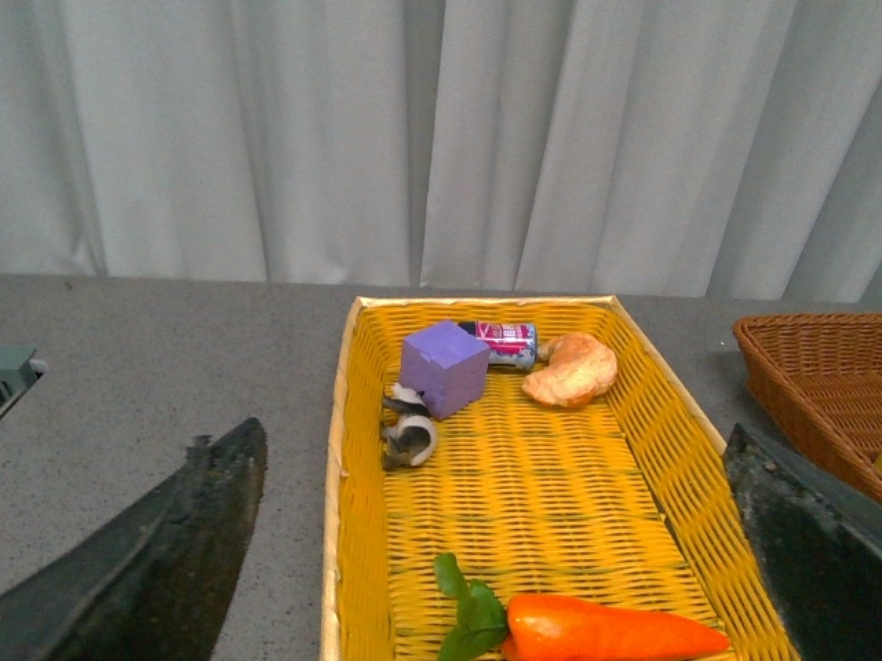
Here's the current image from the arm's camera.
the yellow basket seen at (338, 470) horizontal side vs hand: left
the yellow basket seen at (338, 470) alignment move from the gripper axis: left by 0.077m / down by 0.189m
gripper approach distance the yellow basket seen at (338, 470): 0.191m
